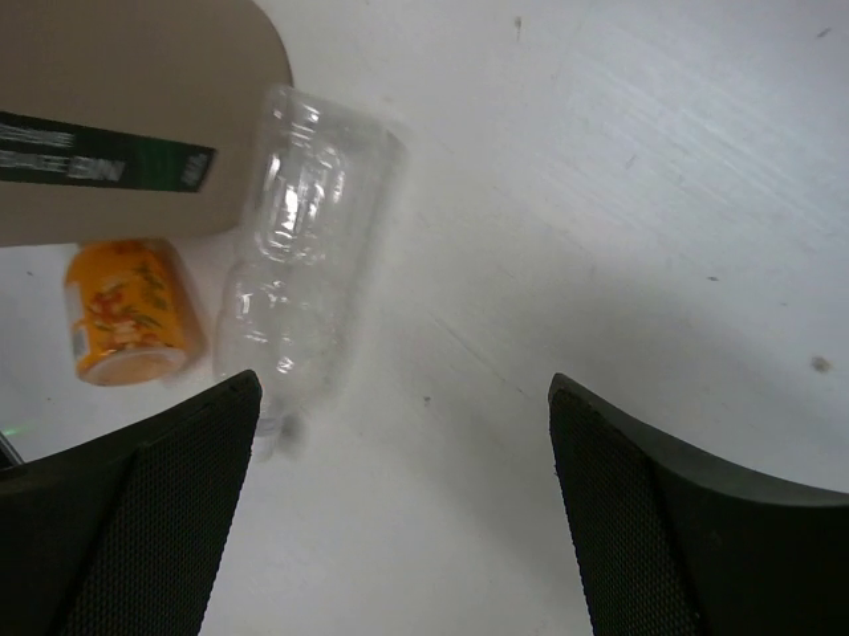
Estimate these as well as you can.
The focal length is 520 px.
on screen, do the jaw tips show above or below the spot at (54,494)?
Above.
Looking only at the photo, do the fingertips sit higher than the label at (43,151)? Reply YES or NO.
NO.
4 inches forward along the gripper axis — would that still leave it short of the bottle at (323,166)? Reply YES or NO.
YES.
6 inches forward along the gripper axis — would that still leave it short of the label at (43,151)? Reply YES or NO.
NO.
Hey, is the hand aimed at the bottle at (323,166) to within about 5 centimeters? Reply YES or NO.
NO.
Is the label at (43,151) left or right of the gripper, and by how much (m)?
Left by 0.139 meters.
